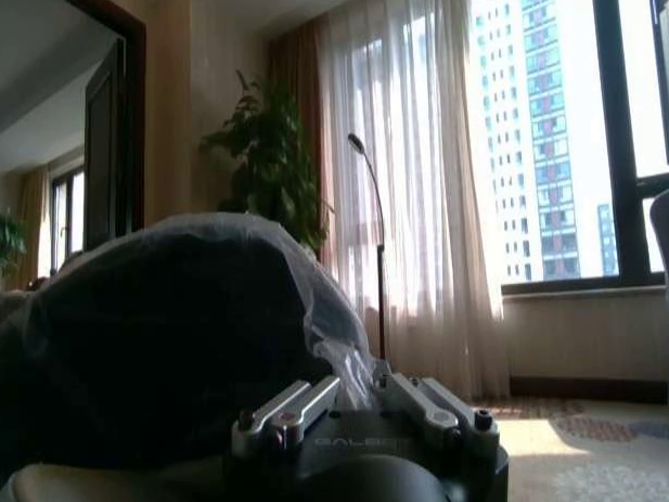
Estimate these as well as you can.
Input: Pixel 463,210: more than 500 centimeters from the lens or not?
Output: no
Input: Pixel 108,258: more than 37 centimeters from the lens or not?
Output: no
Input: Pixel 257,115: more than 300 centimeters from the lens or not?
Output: no
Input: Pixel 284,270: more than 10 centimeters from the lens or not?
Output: yes
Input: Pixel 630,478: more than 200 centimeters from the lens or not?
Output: no
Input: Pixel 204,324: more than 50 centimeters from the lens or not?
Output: no
